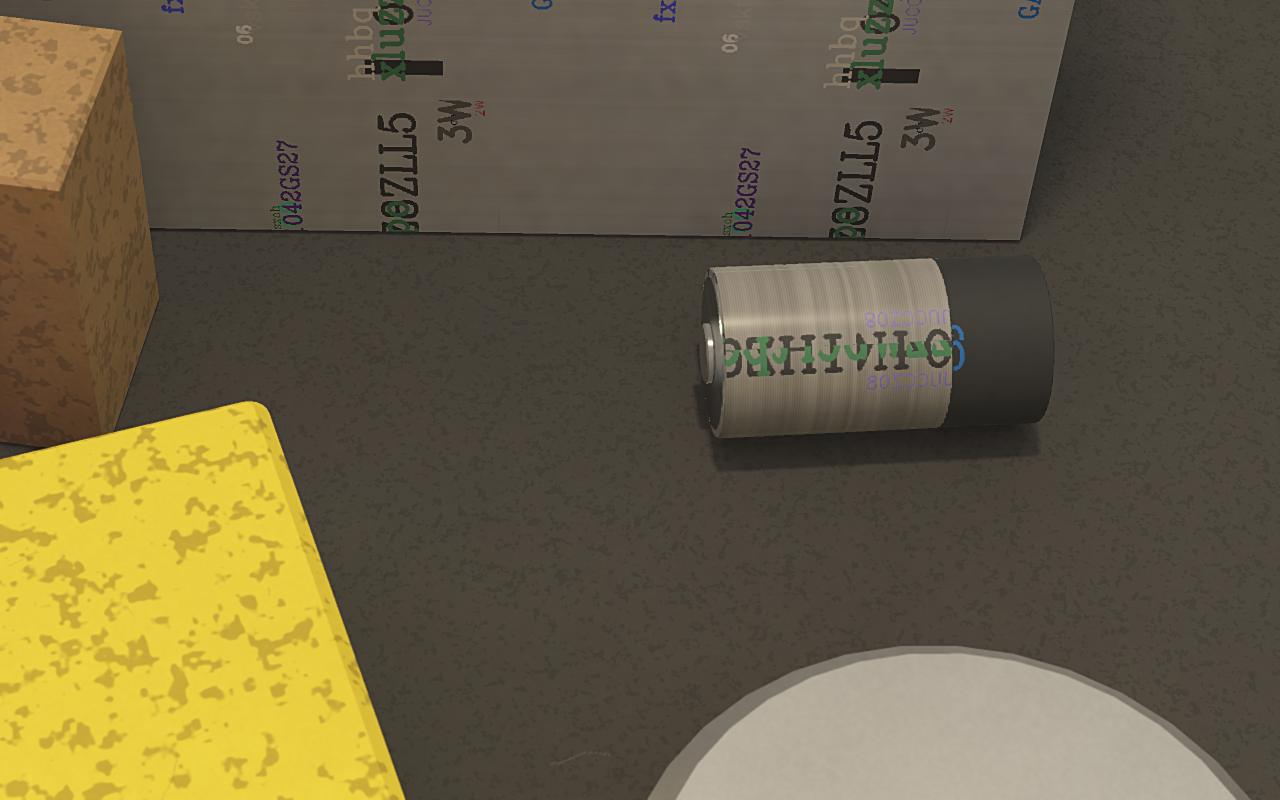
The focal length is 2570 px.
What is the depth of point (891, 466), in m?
0.395
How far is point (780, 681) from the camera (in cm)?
32.9
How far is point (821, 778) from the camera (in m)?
0.317
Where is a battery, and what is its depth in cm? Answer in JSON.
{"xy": [876, 345], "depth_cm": 38.0}
